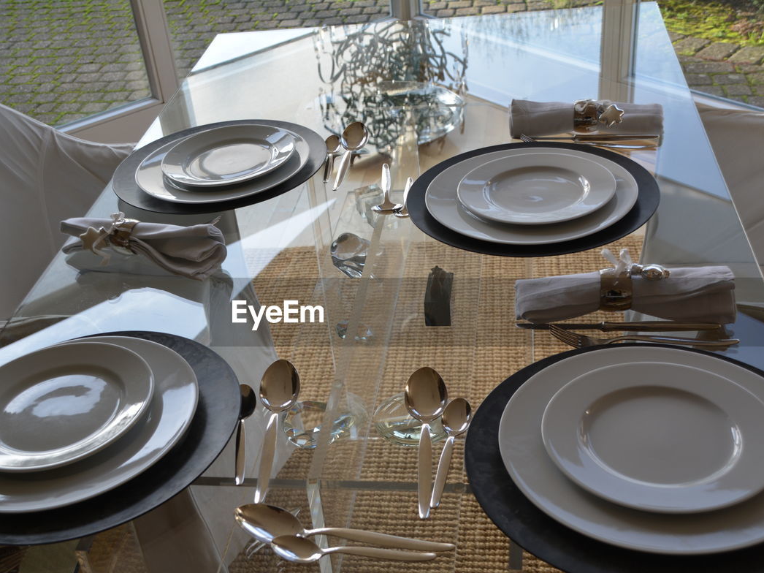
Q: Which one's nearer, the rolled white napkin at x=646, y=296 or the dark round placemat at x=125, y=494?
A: The dark round placemat, I think.
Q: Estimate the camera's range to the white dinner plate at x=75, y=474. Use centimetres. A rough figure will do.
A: 110 cm.
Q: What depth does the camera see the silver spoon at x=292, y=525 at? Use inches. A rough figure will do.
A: Estimated at 42 in.
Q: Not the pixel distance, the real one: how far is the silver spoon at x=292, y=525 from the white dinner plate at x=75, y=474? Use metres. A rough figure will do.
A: About 0.21 m apart.
